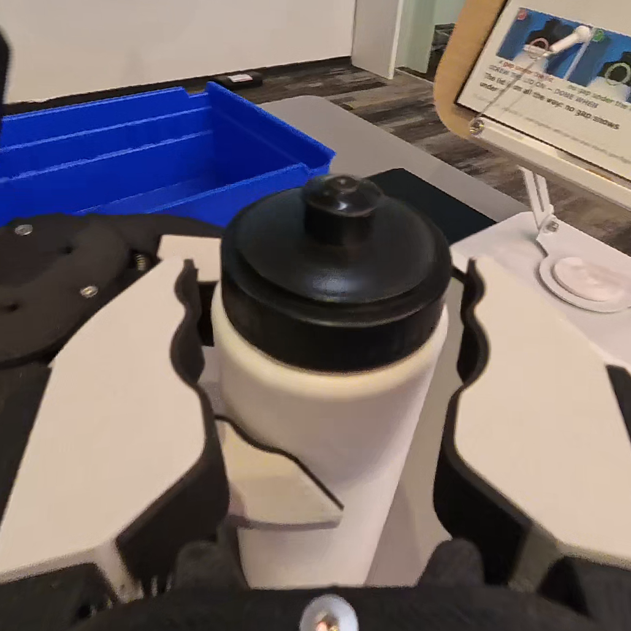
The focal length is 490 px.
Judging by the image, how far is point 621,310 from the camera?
0.42 metres

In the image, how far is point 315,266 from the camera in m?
0.12

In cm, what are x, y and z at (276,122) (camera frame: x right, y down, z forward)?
(-3.5, -18.3, 45.7)

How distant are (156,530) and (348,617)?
29mm

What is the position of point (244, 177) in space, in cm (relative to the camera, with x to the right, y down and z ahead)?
(-7.6, -15.3, 53.6)

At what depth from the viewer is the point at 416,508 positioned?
0.30 metres

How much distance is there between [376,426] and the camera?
0.458 feet

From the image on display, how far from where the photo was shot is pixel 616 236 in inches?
74.45

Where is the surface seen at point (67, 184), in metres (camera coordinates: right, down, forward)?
(-0.240, -0.130, 0.484)

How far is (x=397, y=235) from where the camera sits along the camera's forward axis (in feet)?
0.43

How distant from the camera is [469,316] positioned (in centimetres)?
10.2

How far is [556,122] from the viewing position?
340 mm

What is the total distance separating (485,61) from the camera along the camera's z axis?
376mm

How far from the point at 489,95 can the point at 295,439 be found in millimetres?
346
